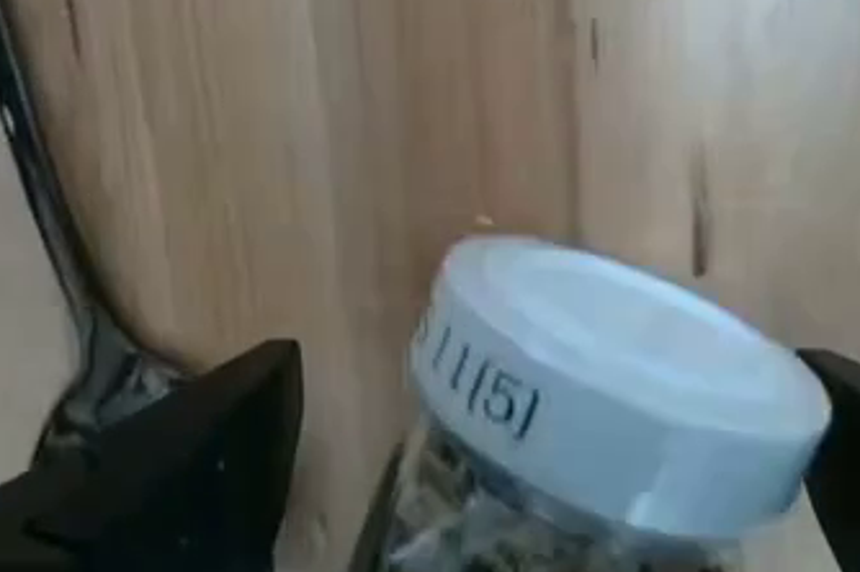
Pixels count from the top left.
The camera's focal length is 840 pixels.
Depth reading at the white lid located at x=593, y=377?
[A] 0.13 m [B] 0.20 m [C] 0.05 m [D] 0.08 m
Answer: D
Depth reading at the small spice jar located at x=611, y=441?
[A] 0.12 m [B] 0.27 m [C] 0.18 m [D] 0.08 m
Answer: D
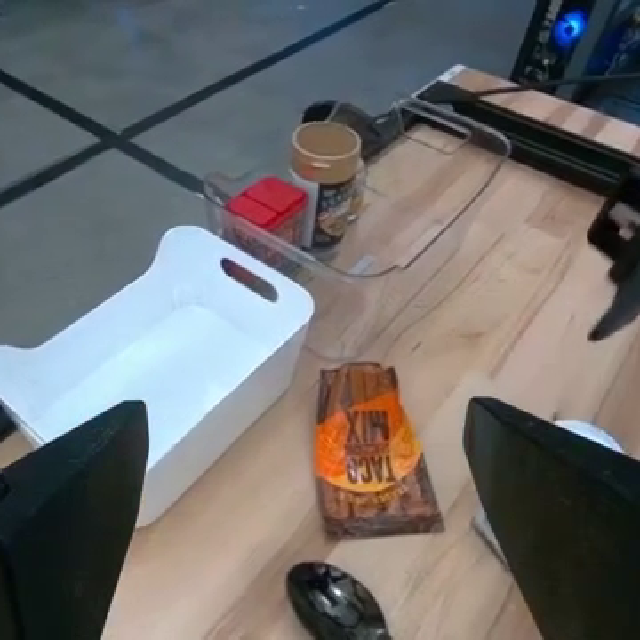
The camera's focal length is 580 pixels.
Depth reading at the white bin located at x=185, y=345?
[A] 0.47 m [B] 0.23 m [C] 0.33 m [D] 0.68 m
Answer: A
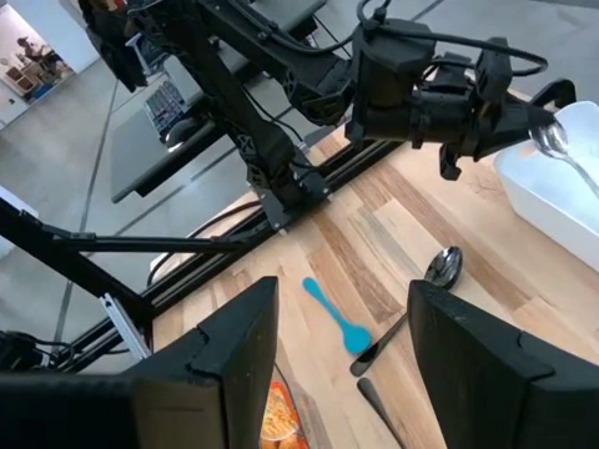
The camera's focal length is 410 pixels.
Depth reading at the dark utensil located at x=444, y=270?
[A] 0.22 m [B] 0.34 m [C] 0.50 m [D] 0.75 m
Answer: C
